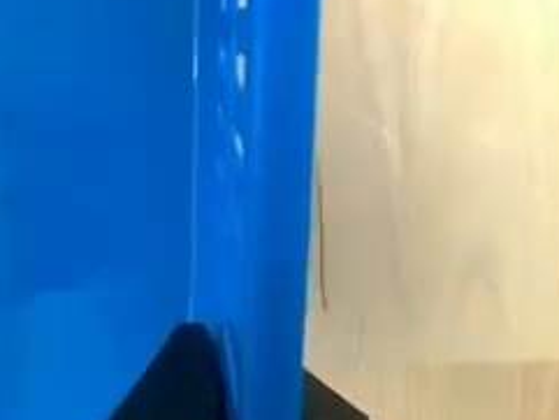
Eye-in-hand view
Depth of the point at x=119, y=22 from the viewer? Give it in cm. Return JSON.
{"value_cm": 17.3}
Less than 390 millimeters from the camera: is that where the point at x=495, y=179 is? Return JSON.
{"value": true}
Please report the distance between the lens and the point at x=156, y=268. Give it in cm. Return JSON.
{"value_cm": 18.4}
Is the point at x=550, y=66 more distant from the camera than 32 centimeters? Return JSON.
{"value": false}
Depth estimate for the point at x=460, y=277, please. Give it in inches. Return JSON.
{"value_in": 7.7}
